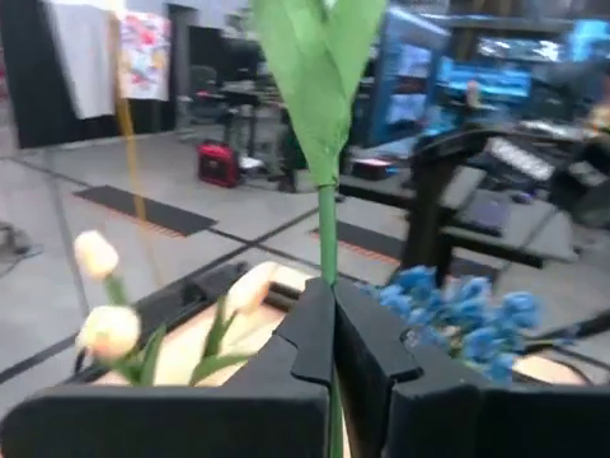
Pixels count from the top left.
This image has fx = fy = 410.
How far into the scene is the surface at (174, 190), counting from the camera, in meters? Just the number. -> 4.18
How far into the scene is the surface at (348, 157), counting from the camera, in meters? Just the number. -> 1.47
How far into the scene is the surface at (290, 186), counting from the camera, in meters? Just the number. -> 4.63
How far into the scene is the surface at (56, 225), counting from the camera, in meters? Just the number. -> 3.10
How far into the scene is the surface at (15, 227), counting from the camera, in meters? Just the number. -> 2.99
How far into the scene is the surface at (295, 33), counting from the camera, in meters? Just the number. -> 0.11
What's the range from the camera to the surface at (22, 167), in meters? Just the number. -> 4.26
